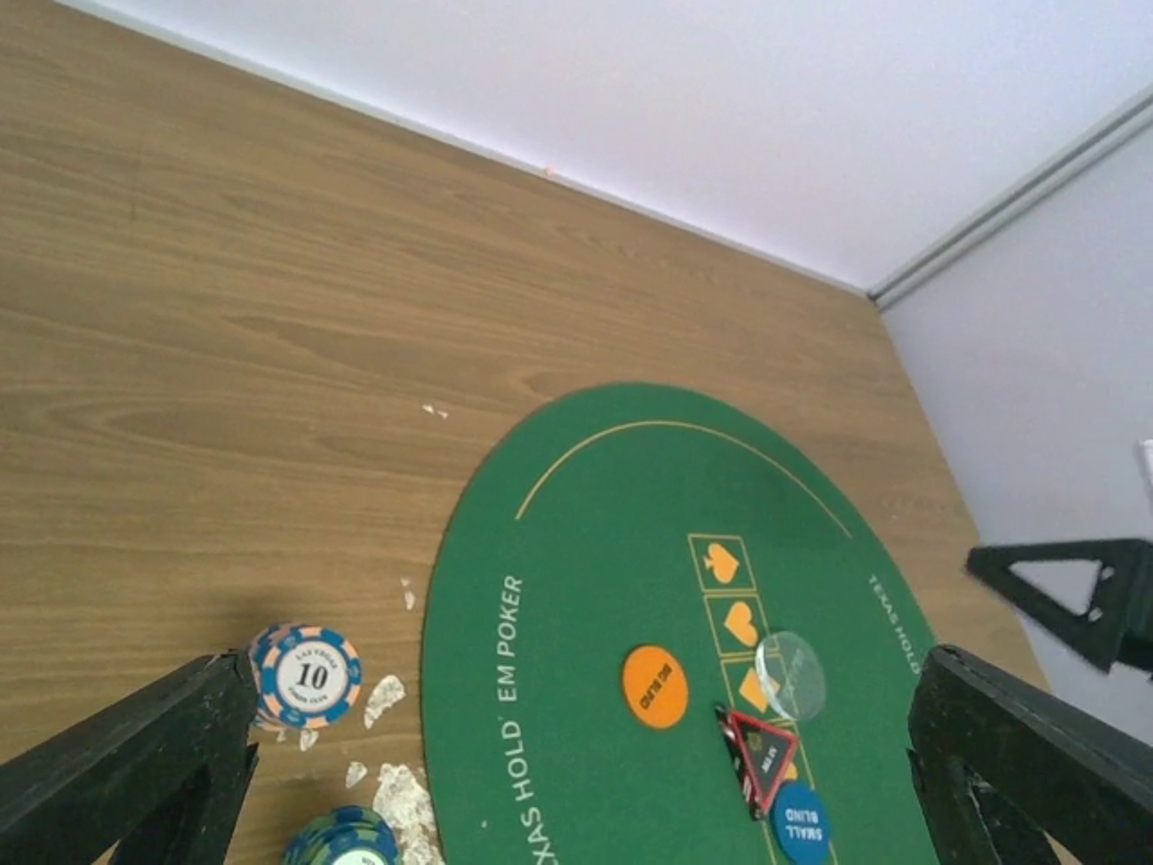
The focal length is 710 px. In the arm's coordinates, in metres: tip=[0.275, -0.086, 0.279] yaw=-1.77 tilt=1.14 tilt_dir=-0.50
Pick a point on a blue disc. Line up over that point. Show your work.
Blue disc: pixel (798, 810)
Going straight down, the gripper lands at: (213, 848)
Offset right in the image ~ 0.337 m
Offset up in the image ~ 0.034 m
Image right, in the arm's axes = (cos(yaw), sin(yaw)) = (cos(-1.77), sin(-1.77)) = (-0.198, -0.980)
Image up, in the arm's axes = (-sin(yaw), cos(yaw)) = (0.980, -0.198)
Move = offset right * image right + offset up * image up = 0.337 * (-0.198, -0.980) + 0.034 * (0.980, -0.198) = (-0.033, -0.337) m
Goal = tip + move = (0.275, -0.086) + (-0.033, -0.337) = (0.242, -0.423) m
Distance to move = sqrt((-0.033)**2 + (-0.337)**2) = 0.339 m
Lined up already (within 0.02 m)? 0.339 >= 0.02, so no
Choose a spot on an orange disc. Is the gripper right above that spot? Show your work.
Orange disc: pixel (654, 680)
Going straight down, the gripper lands at: (213, 848)
Offset right in the image ~ 0.226 m
Offset up in the image ~ 0.100 m
Image right, in the arm's axes = (cos(yaw), sin(yaw)) = (cos(-1.77), sin(-1.77)) = (-0.198, -0.980)
Image up, in the arm's axes = (-sin(yaw), cos(yaw)) = (0.980, -0.198)
Move = offset right * image right + offset up * image up = 0.226 * (-0.198, -0.980) + 0.100 * (0.980, -0.198) = (0.053, -0.241) m
Goal = tip + move = (0.275, -0.086) + (0.053, -0.241) = (0.328, -0.327) m
Distance to move = sqrt(0.053**2 + (-0.241)**2) = 0.247 m
Lined up (within 0.02 m)? 0.247 >= 0.02, so no
